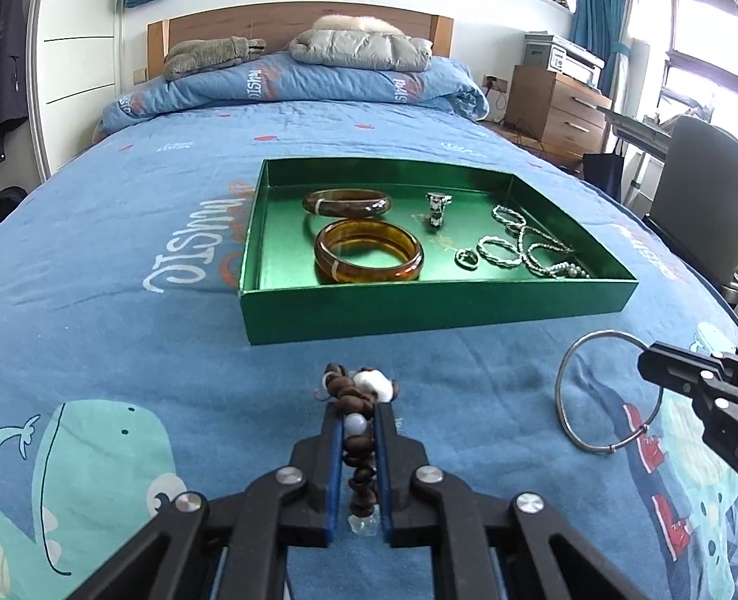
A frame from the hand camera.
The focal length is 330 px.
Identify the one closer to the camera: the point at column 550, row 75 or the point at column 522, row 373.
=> The point at column 522, row 373 is closer.
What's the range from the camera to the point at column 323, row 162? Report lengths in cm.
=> About 31.7 centimetres from the camera.
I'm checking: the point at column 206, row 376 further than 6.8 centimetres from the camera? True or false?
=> True
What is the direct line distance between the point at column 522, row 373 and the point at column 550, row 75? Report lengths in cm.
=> It comes to 183.7 centimetres.
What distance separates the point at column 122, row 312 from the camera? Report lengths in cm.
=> The depth is 17.2 centimetres.
